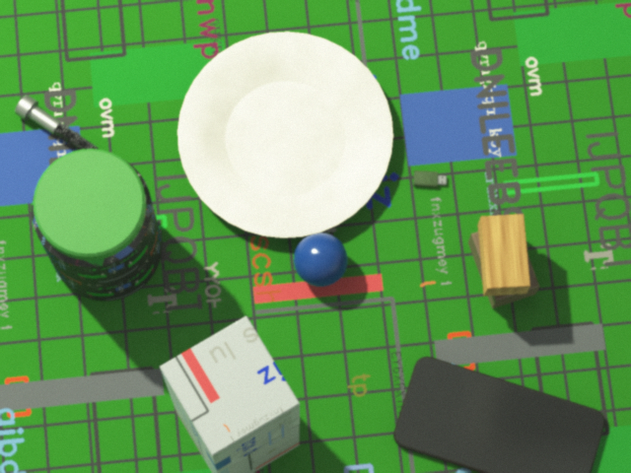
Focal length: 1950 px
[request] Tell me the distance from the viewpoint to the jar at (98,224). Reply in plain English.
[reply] Measured from the camera, the jar at (98,224) is 1.43 m away.
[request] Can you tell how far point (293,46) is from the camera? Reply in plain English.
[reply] Relative to the camera, point (293,46) sits at a depth of 1.60 m.
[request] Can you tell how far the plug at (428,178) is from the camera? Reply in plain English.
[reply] The camera is separated from the plug at (428,178) by 1.58 m.
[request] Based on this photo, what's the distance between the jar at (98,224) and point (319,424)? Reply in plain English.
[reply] Taking depth into account, the jar at (98,224) and point (319,424) are 0.25 m apart.
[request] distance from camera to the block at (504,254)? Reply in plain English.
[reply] Relative to the camera, the block at (504,254) sits at a depth of 1.51 m.
